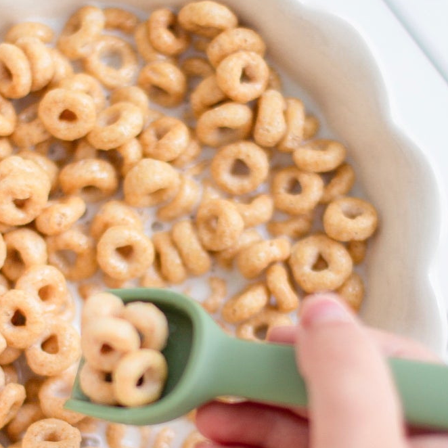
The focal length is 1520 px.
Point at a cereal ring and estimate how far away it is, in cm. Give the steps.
Position in the image: (239, 167)
Endpoints: (212, 178), (267, 157)
Apparent size = sqrt((267 - 212)^2 + (178 - 157)^2) = 59 px
Physical size ≈ 1.3 cm
Depth = focal length * physical size / apparent size = 1520 * 1.3 / 59 = 33.5 cm
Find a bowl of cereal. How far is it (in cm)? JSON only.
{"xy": [82, 202], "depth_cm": 32.1}
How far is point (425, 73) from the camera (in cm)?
33.6
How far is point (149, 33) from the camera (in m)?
0.33
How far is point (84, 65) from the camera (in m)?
0.33
